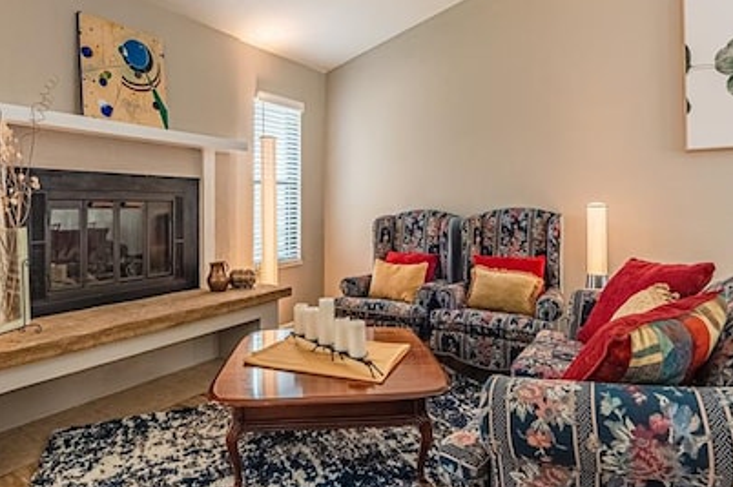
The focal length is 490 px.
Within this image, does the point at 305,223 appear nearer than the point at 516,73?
No

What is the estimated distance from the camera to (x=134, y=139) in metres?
3.09

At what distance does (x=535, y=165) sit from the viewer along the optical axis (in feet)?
13.1

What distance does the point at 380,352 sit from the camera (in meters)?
2.39

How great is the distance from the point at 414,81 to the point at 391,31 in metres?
0.51

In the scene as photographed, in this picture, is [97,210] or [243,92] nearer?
[97,210]

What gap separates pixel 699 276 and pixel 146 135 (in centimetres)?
309

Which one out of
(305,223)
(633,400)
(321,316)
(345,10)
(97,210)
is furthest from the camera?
(305,223)

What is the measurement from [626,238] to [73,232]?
373cm

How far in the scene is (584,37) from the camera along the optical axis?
12.2 ft

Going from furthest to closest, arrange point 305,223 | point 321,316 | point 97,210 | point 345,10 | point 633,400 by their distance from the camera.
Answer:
point 305,223
point 345,10
point 97,210
point 321,316
point 633,400

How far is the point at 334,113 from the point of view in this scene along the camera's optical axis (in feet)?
16.6

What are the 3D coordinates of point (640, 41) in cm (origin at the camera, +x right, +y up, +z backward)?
(194, 144, -352)

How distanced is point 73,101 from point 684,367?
321 centimetres

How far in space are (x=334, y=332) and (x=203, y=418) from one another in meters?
1.09

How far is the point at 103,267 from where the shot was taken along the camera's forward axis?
3062mm

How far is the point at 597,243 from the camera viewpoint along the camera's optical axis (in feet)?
11.6

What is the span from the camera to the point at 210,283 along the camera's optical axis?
11.8 ft

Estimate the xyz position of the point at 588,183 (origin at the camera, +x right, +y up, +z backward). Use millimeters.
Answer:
(1672, 464, -3785)

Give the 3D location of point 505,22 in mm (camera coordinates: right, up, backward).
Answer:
(1149, 1840, -4066)

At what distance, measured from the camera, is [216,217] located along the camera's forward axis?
12.6 ft

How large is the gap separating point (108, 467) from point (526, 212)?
10.4 feet

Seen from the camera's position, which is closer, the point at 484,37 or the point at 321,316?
the point at 321,316
